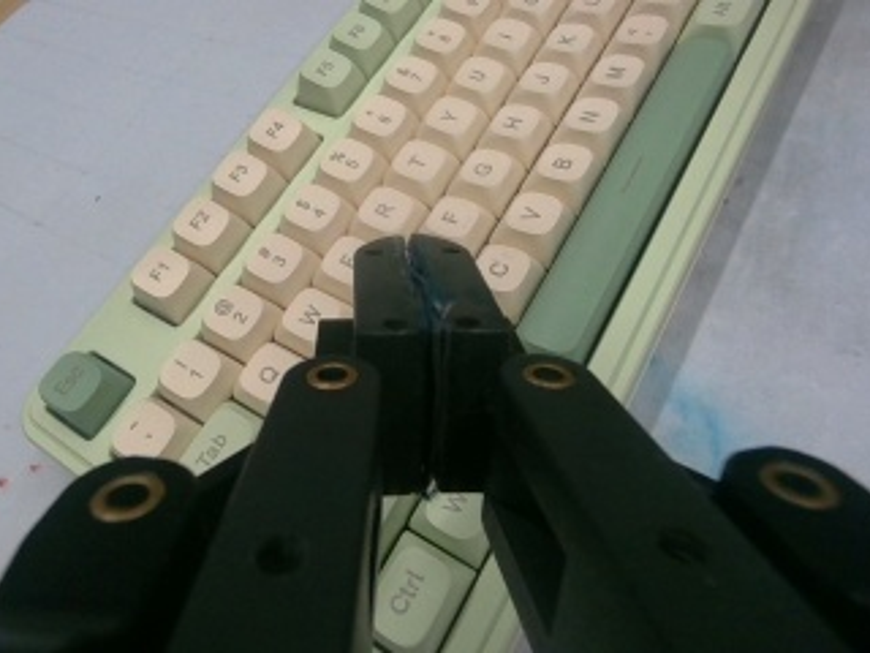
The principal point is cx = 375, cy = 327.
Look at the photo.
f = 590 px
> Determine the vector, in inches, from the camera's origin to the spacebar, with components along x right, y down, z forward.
(1.8, -0.2, 5.6)
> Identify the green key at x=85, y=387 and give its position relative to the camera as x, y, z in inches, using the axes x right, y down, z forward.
(-3.0, 0.6, 6.1)
